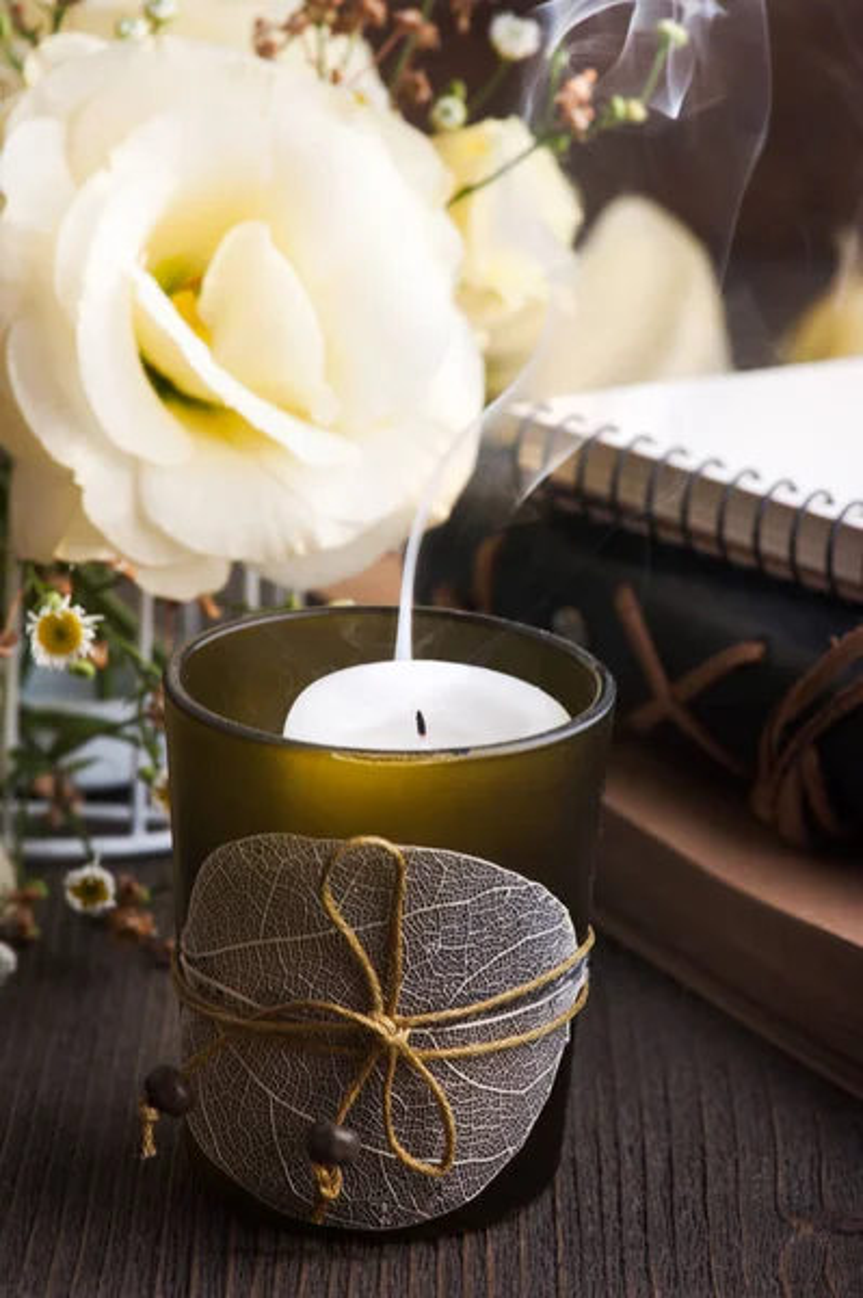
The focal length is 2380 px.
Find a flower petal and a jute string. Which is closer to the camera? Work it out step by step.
Flower petal: pixel (349, 277), depth ≈ 42.0 cm
Jute string: pixel (370, 1026), depth ≈ 36.1 cm
Depths: 36.1 < 42.0
Closer: jute string
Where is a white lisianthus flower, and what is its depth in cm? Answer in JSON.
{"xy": [509, 236], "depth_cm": 45.0}
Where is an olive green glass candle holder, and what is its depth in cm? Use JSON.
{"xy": [392, 788], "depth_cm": 35.9}
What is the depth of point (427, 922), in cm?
36.1
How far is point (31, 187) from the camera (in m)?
0.399
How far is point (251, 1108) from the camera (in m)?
0.371
